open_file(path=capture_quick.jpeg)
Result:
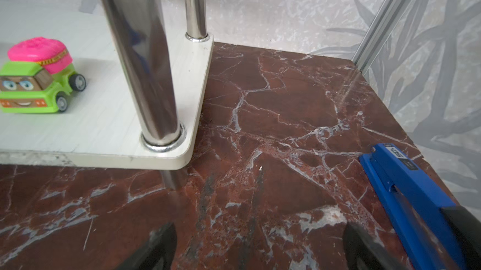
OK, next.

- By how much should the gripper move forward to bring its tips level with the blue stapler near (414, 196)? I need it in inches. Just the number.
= 2.6
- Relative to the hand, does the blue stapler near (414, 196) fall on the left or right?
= right
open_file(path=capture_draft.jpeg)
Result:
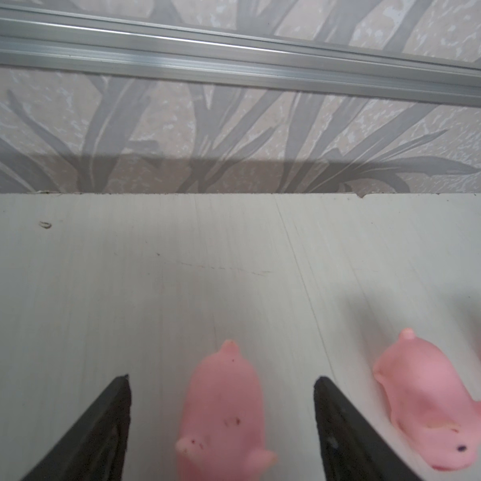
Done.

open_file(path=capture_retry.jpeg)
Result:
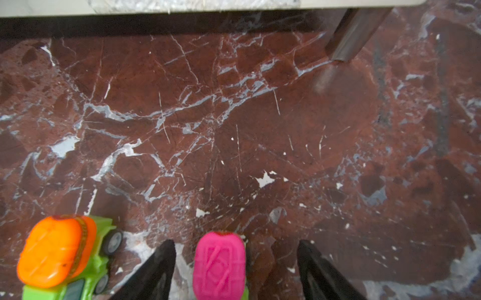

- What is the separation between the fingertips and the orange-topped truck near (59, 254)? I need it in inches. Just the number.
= 3.3
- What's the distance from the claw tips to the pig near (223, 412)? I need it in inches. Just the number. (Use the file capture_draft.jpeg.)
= 0.3
